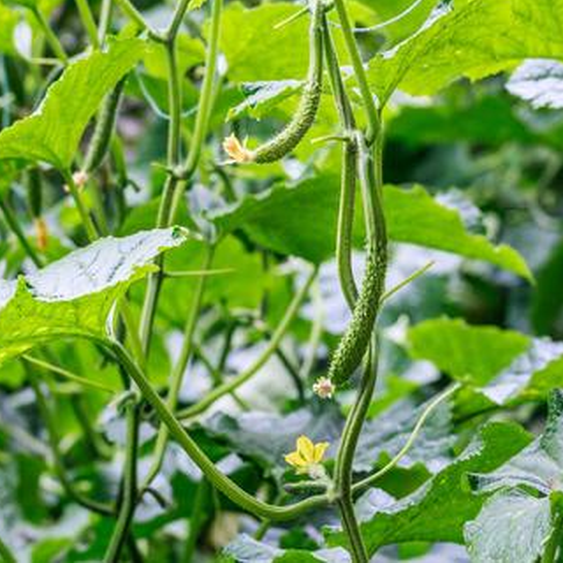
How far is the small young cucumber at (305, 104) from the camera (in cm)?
195.8
